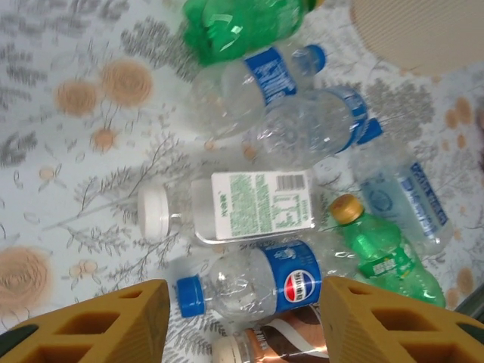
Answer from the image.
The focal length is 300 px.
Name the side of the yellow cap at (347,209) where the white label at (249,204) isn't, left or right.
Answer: right
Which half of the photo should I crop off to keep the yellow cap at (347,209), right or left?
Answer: left
